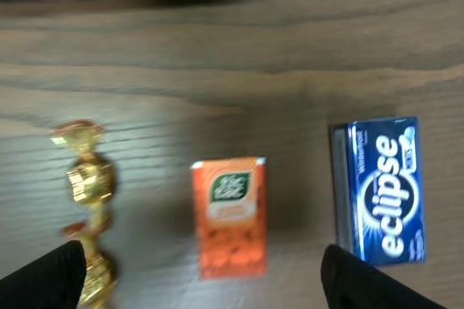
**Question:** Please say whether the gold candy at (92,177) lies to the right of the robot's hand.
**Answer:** No

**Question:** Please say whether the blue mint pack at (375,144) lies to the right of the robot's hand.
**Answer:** Yes

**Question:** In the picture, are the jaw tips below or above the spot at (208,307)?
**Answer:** The jaw tips appear above the spot at (208,307) in the picture.

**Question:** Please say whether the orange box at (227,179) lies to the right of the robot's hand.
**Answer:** Yes

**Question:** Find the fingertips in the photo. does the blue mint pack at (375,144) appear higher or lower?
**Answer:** The blue mint pack at (375,144) is higher in the photo.

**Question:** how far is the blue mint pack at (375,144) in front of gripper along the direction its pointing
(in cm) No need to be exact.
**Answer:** Roughly 7 cm ahead of the tips.

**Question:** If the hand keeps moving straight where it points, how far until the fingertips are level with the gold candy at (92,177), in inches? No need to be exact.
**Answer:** Roughly 2 in ahead of the tips.

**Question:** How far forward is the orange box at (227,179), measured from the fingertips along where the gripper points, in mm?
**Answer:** About 60 mm along the axis.

